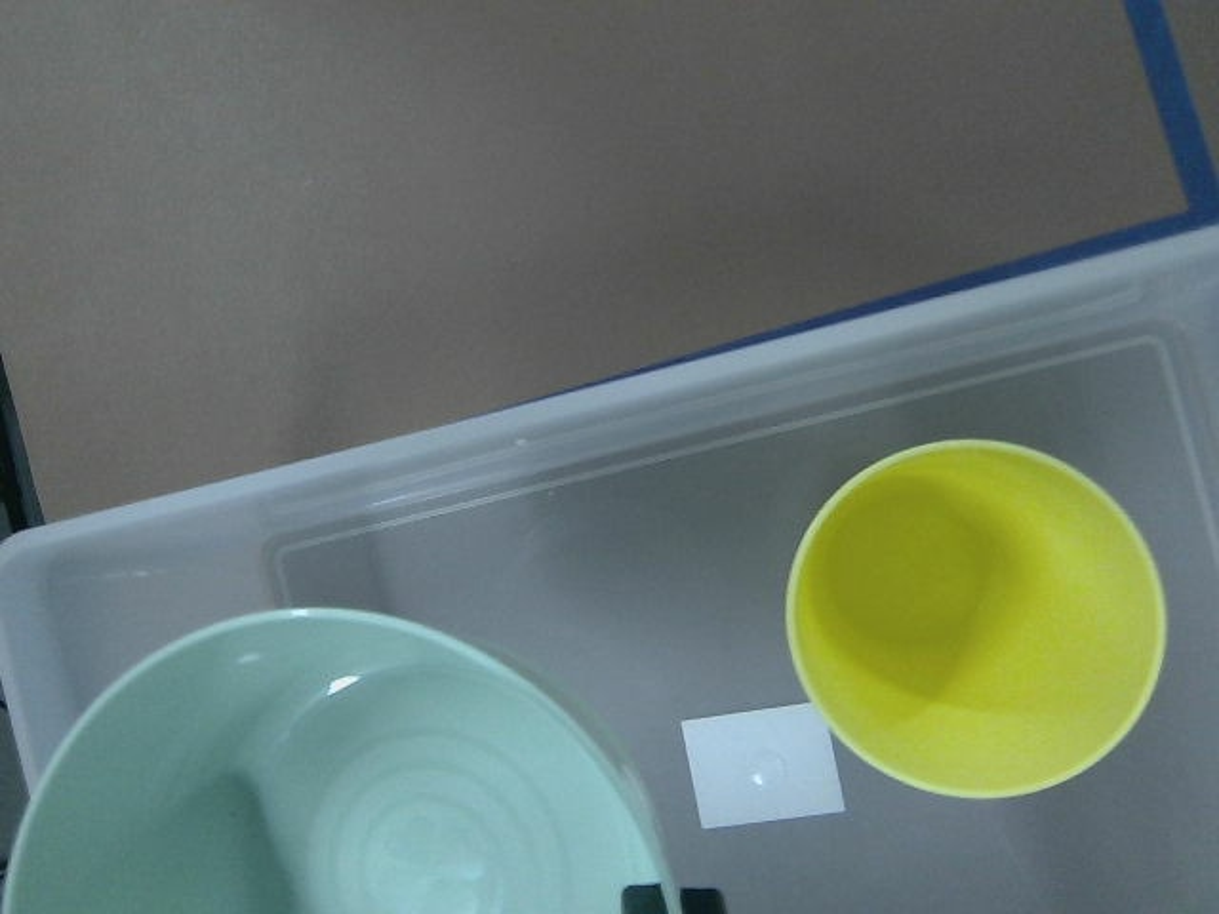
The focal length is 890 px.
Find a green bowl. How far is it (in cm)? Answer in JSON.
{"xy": [322, 764], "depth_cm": 21.3}
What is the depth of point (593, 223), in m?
0.280
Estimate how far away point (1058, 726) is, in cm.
20.2
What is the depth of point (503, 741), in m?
0.206
